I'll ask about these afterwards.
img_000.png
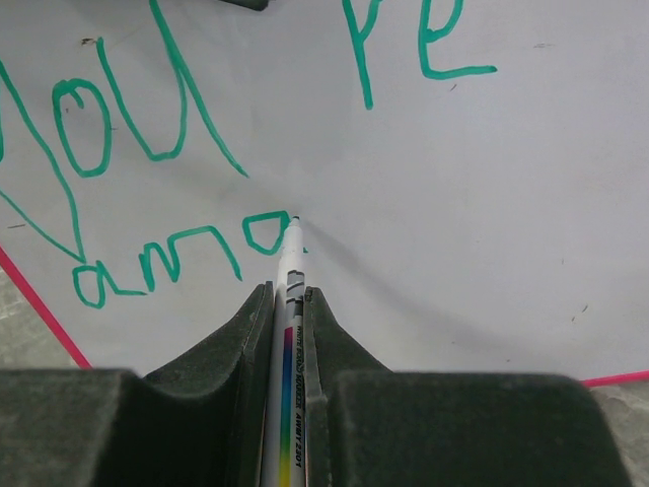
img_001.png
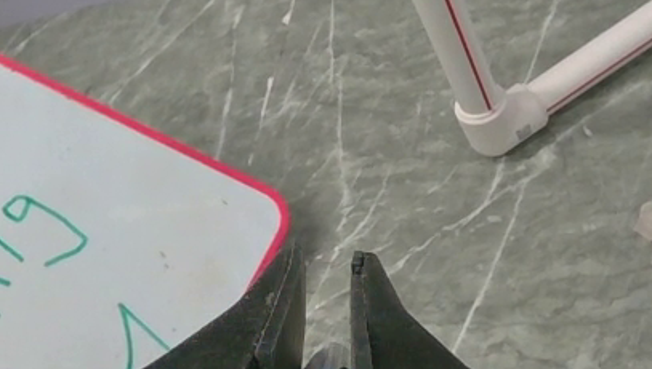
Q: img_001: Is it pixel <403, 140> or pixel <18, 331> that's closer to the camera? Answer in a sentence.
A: Of pixel <403, 140> and pixel <18, 331>, nearest the camera position is pixel <18, 331>.
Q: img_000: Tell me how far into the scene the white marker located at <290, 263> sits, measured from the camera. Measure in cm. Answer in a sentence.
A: The white marker located at <290, 263> is at a depth of 15.7 cm.
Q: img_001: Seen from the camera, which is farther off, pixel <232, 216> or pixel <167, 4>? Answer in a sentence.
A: Out of pixel <232, 216> and pixel <167, 4>, the one further from the camera is pixel <167, 4>.
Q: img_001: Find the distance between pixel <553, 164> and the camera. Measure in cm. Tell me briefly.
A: The scene depth at pixel <553, 164> is 44.2 cm.
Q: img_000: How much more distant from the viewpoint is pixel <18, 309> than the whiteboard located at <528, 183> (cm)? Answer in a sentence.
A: The depth offset of pixel <18, 309> relative to the whiteboard located at <528, 183> is 19.3 cm.
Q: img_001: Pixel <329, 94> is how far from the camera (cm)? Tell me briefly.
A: Looking through the camera, pixel <329, 94> is about 56.3 cm away.
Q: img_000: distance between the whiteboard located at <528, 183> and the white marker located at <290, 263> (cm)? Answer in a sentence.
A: Going straight from the whiteboard located at <528, 183> to the white marker located at <290, 263> covers 10.8 cm.
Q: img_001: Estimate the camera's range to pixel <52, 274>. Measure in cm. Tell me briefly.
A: The z-distance from the camera to pixel <52, 274> is 44.4 cm.
